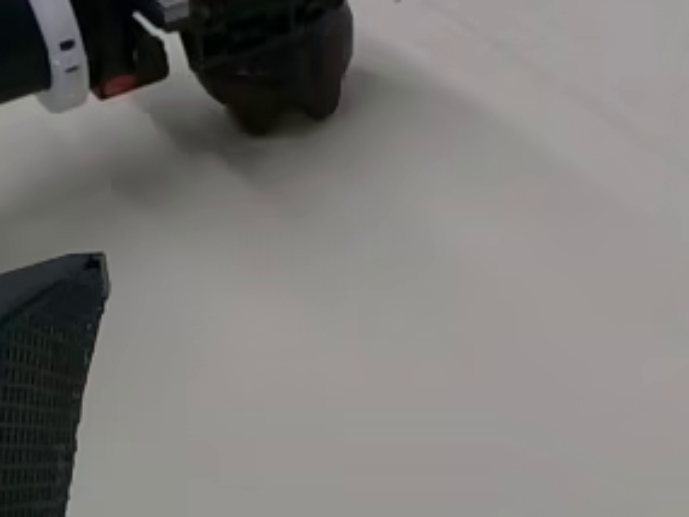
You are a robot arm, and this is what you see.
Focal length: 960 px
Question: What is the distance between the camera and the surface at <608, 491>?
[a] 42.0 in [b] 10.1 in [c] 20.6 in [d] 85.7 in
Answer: b

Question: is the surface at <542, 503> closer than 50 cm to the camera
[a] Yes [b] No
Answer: a

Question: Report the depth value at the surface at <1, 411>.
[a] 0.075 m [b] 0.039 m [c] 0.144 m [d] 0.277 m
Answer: a

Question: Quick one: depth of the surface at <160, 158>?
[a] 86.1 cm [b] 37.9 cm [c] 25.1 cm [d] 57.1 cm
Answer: b

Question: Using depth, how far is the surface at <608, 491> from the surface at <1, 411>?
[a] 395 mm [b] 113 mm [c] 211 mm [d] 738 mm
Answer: c

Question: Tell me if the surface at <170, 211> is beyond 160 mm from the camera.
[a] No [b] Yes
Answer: b

